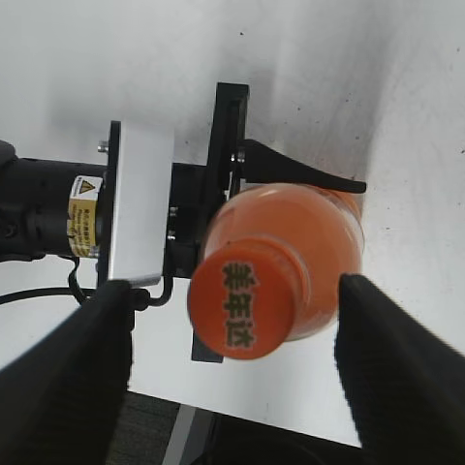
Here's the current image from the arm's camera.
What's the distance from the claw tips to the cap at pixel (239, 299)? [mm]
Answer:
It measures 4 millimeters.
